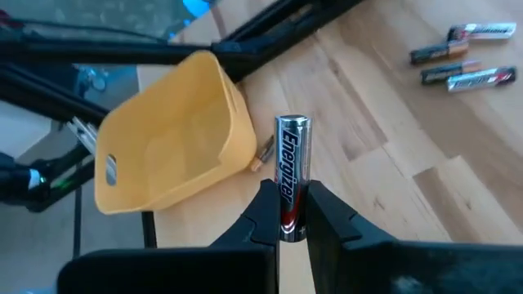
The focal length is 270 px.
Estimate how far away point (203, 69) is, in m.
0.334
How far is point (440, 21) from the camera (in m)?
0.280
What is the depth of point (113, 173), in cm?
35.5
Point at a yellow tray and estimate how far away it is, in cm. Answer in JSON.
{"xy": [167, 155], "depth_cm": 39.7}
